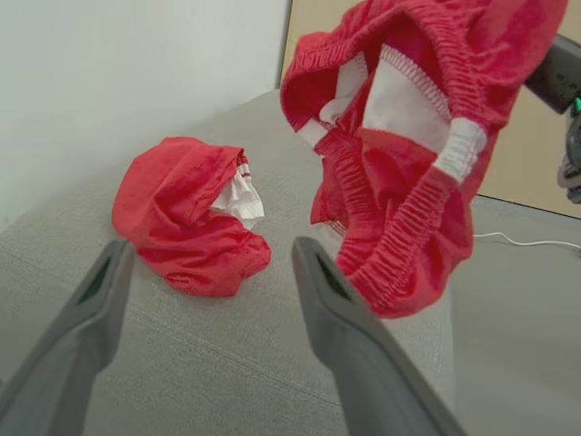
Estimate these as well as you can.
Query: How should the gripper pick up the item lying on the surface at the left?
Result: Pinch a raised fold of the fabric between the fingers and lift it gently so it doesn't snag.
Query: camera distance: point column 525, row 422 less than the held garment at column 410, row 155?
Result: no
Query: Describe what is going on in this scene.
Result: A red and white garment hangs from a dark gripper at the upper right, while a crumpled piece of red and white fabric lies on a grey surface to the left. Two dark gripper fingers reach in from the bottom of the view. A pale wall and a tan panel are in the background.
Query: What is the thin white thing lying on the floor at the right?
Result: A cord or cable
